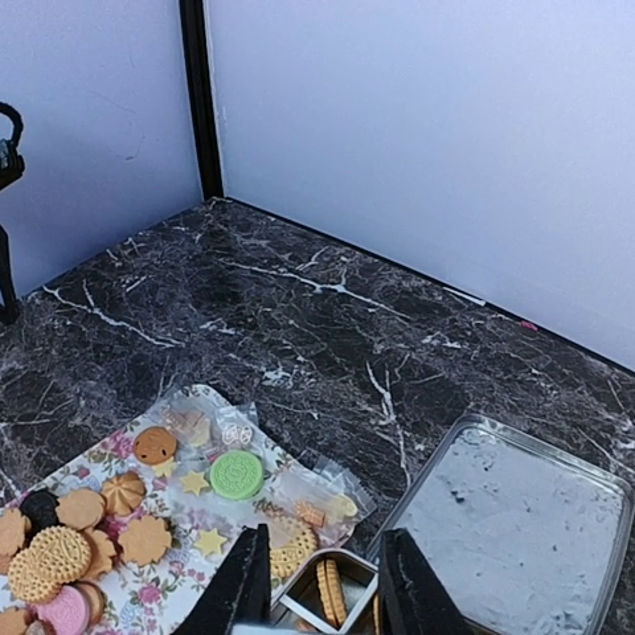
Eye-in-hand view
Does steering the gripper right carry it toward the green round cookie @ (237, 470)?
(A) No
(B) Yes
A
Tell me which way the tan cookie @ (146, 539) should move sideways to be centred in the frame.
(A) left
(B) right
B
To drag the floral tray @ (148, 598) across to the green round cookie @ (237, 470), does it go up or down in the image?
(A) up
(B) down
A
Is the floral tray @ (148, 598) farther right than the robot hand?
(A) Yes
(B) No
B
